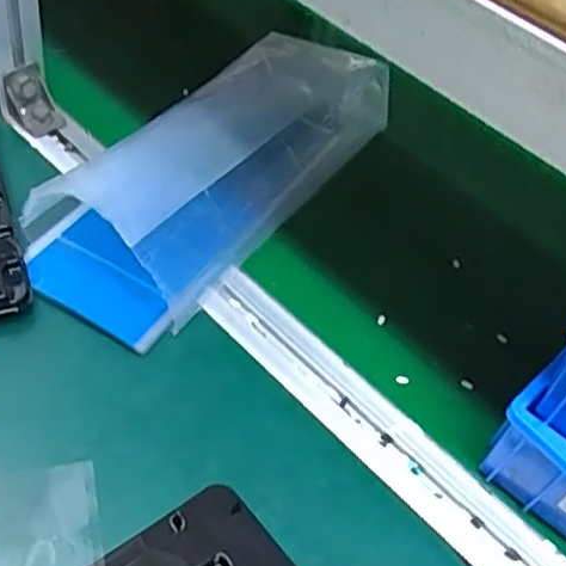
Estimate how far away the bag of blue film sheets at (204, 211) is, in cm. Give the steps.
Endpoints: (59, 306), (324, 46)
Real size ≈ 24.4 cm
Apparent size = √((324 - 59)² + (306 - 46)²) = 371 px
Focal length ≈ 730 px
Depth = focal length × real size / apparent size = 730 × 24.4 / 371 = 48.0 cm
